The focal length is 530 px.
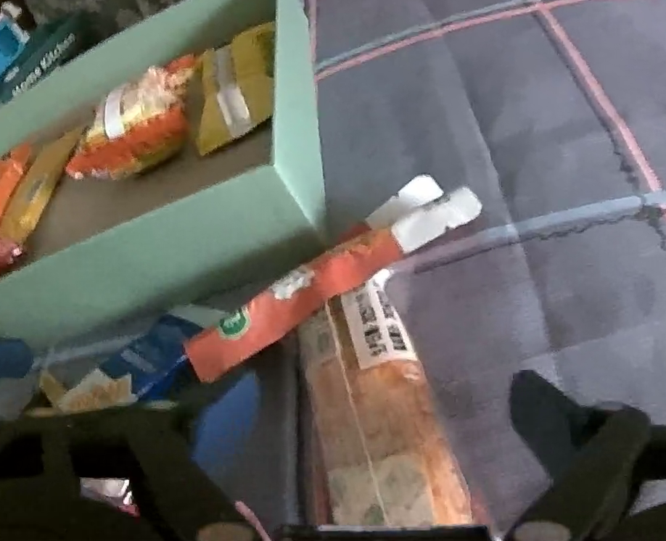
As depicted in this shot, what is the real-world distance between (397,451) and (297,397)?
6.7 centimetres

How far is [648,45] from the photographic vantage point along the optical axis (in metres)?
0.246

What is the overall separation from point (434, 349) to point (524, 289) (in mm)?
40

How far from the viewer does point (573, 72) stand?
0.250 m

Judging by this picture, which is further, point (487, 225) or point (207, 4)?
point (207, 4)

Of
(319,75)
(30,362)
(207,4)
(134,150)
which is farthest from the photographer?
(207,4)

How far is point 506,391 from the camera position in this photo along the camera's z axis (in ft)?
0.567

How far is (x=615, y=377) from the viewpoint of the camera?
0.159m

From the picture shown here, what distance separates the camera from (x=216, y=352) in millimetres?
191

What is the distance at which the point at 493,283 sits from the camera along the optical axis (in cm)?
19.8

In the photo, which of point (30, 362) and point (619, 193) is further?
point (30, 362)

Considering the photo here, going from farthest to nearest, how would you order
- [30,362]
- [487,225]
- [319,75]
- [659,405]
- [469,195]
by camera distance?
[319,75], [30,362], [487,225], [469,195], [659,405]

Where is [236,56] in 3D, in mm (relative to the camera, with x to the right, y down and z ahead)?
(-66, -141, 336)

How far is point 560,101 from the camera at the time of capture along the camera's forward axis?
241 millimetres

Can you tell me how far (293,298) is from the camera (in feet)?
0.629

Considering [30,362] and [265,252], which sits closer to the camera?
[265,252]

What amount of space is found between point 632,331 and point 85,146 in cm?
30.4

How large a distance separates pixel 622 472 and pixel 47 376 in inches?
11.21

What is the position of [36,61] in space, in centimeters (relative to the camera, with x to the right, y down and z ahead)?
(-59.8, -40.1, 89.4)

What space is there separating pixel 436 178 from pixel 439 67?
0.089 metres

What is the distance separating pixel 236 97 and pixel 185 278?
129mm

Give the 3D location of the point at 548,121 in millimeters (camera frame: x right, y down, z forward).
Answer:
(102, -71, 235)

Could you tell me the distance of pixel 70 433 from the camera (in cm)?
8.0
